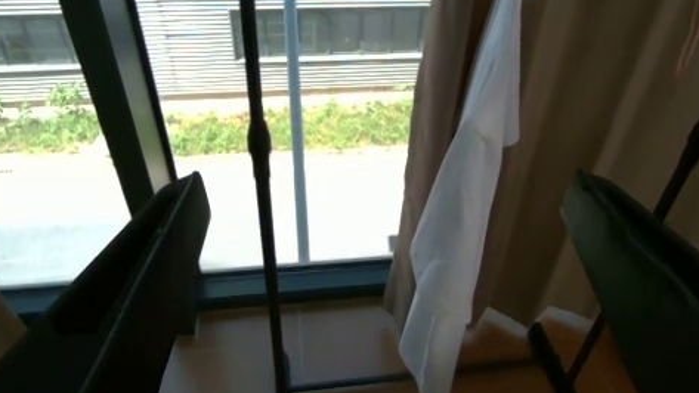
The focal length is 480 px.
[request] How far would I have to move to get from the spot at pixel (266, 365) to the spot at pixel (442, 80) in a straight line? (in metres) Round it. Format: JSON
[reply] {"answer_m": 0.9}
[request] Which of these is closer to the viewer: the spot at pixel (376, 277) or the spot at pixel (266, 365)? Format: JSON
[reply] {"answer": "spot at pixel (266, 365)"}
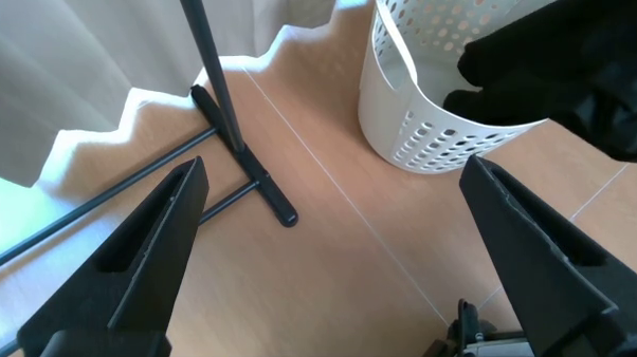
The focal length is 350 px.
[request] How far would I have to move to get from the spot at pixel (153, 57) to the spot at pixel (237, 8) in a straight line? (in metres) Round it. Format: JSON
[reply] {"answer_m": 0.2}
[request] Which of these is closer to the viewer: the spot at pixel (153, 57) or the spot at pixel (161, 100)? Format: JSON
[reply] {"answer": "spot at pixel (153, 57)"}
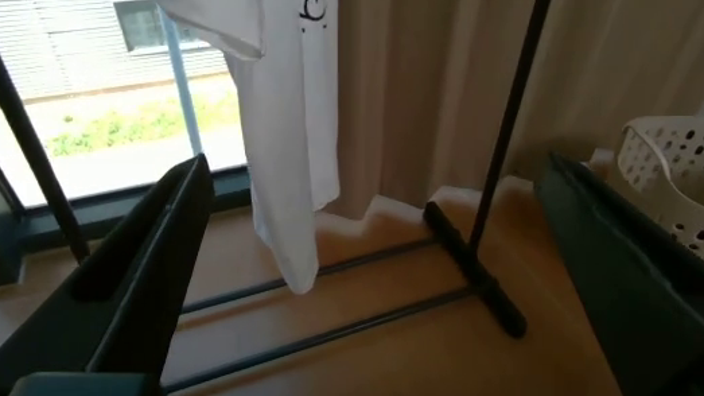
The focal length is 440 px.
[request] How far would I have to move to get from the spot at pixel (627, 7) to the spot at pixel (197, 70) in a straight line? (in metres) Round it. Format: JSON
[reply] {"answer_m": 1.0}
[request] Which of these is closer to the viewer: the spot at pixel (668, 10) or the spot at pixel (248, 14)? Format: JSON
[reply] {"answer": "spot at pixel (248, 14)"}
